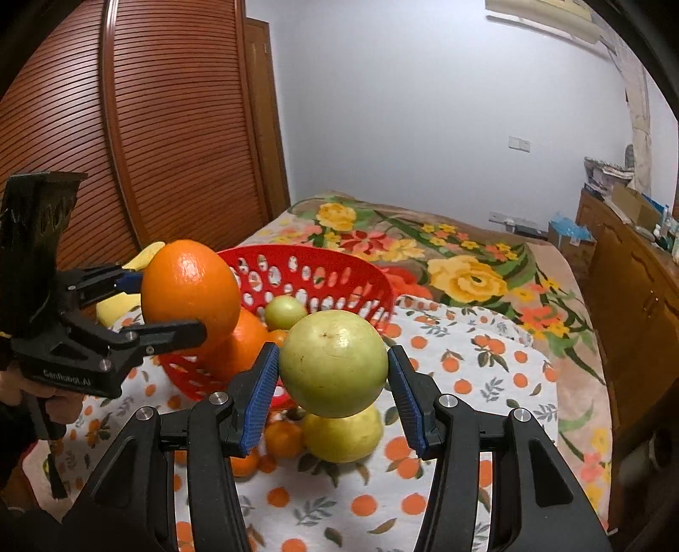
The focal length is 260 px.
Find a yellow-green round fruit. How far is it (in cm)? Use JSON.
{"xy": [333, 363], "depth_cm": 10.1}
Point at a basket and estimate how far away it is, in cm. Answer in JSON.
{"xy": [324, 278], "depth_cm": 33.5}
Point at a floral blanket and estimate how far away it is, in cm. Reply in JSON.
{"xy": [441, 259], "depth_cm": 95.3}
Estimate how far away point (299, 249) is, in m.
0.340
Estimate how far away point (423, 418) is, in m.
0.071
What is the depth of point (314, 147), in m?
2.087
